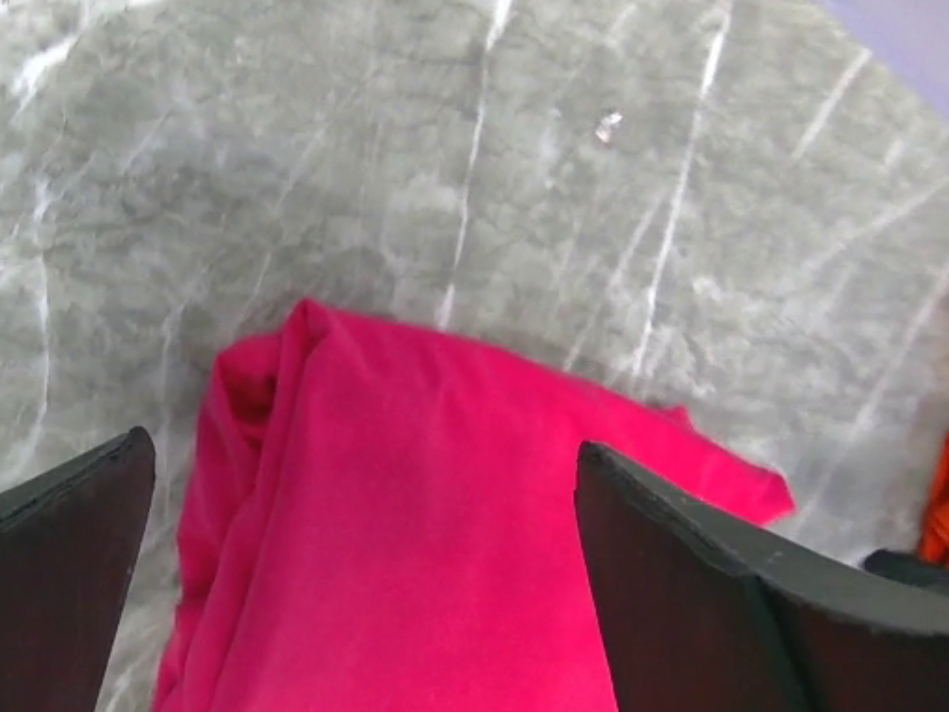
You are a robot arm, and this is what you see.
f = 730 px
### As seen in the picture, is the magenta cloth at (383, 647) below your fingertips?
yes

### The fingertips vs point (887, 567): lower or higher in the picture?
higher

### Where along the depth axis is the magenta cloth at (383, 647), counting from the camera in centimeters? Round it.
approx. 25 cm

